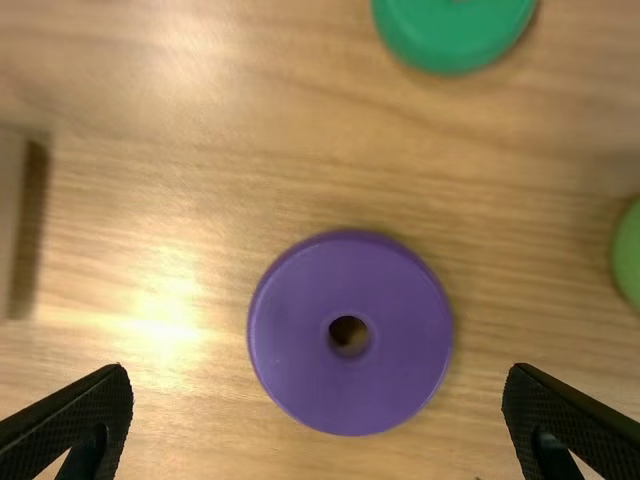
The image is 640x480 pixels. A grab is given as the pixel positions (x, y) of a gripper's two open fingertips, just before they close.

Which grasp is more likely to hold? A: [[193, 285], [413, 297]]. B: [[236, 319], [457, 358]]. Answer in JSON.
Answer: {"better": "B", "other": "finger_hits_object"}

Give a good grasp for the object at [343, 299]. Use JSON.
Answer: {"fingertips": [[236, 323], [462, 328]]}

